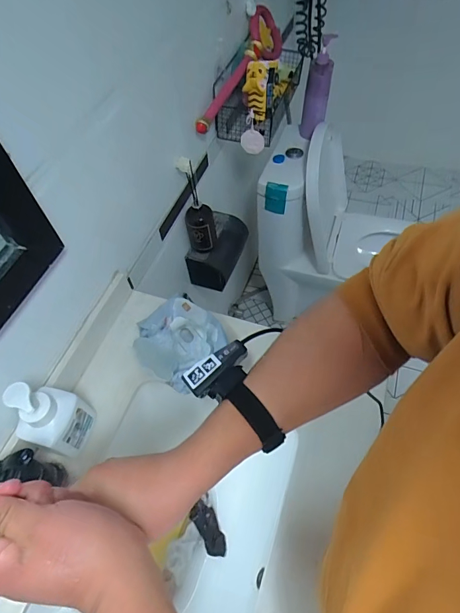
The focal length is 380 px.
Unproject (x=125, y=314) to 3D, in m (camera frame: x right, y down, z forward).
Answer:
(-0.217, 0.017, 0.794)

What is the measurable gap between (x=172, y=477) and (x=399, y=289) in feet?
0.847

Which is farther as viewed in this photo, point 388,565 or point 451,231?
point 451,231

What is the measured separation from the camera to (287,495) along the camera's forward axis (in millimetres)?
600

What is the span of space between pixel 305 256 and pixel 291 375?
3.847 ft

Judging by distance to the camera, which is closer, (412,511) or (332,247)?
(412,511)

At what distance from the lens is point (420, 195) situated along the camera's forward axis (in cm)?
235.5

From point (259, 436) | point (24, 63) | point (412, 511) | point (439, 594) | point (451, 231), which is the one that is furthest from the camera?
point (24, 63)

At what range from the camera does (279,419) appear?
366 mm

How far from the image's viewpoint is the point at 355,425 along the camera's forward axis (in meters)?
0.604

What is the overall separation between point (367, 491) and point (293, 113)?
1406mm

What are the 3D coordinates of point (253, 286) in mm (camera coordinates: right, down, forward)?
(127, -109, 2069)

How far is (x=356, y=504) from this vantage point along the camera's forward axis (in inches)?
13.39

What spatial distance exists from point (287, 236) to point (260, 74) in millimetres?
534

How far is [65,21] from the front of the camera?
1.169 m

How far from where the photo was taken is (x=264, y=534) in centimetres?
68.6

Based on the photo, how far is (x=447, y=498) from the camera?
0.781 ft

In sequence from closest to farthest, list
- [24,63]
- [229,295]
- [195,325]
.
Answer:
1. [195,325]
2. [24,63]
3. [229,295]

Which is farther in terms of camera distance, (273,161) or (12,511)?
(273,161)

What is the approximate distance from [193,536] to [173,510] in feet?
1.433

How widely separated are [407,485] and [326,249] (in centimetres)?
131.8

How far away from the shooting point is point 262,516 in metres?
0.704

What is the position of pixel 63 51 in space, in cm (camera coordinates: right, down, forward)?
(-52.2, -80.0, 120.0)
